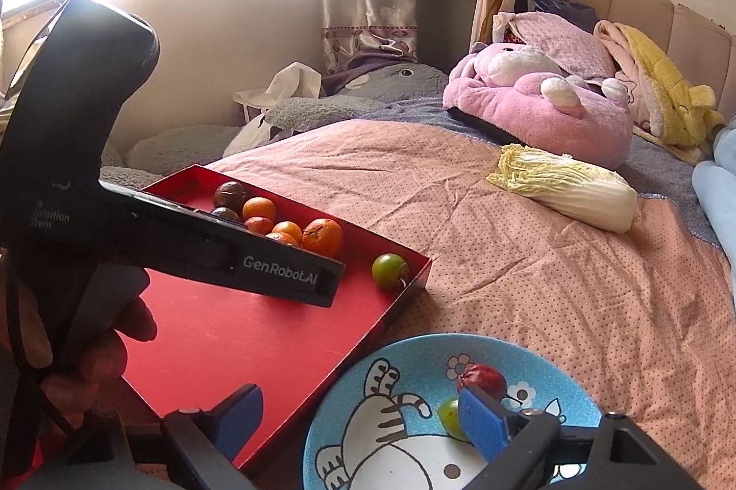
Does the smooth green round fruit at [388, 271] stay within the width that fits between gripper fingers opened to 52 millimeters? yes
For the smooth green round fruit at [388, 271], the stationary target, which direction must the red tray at [221, 339] be moved horizontally in the image? right
Using the wrist camera's axes, express the position of the blue bowl at [377, 439] relative to the orange at [323, 238] as left/right, up/down and forward/back distances. Give it in mm. 44 right, 146 down and 101 back
What vertical direction in the picture is the blue bowl at [377, 439] from the smooth green round fruit at [388, 271], up or down? down
Toward the orange at [323, 238] in the image: is the red tray at [221, 339] moved up or down? up
